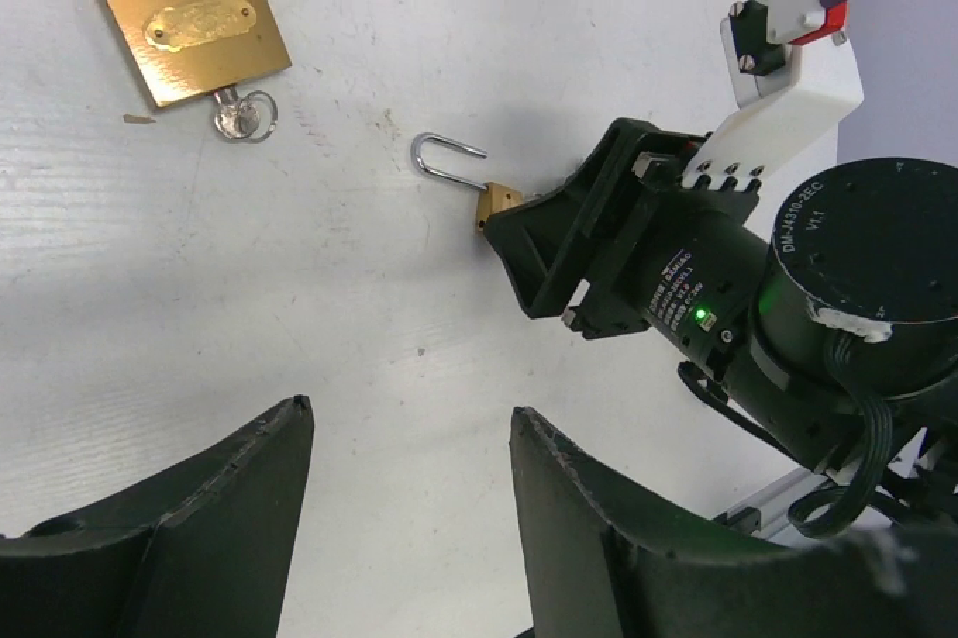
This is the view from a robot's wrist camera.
Q: Sideways adjustment for the large brass padlock located at (199, 42) (cm)? Roughly is fine. Tell me briefly.
A: 9 cm left to line up with the large brass padlock located at (199, 42).
